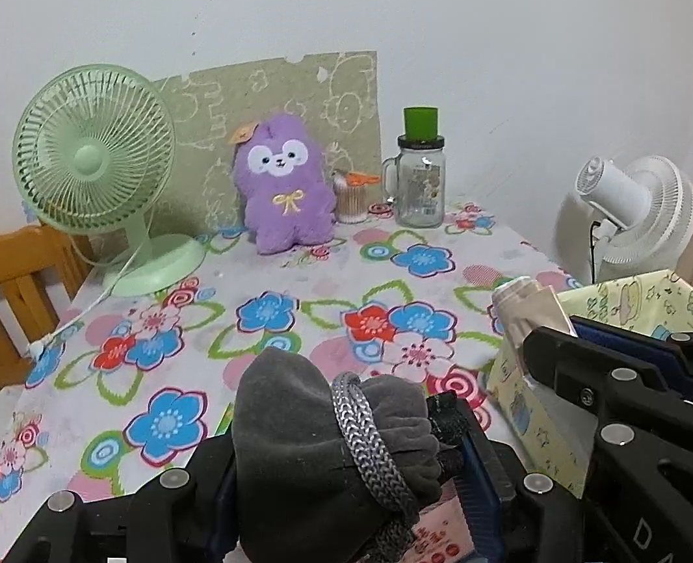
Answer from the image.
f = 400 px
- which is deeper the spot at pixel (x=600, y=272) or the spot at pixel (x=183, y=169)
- The spot at pixel (x=600, y=272).
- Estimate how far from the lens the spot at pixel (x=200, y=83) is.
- Approximately 57.0 cm.
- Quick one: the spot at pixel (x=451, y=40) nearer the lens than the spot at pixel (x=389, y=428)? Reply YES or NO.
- NO.
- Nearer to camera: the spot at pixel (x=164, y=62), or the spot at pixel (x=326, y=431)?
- The spot at pixel (x=326, y=431).
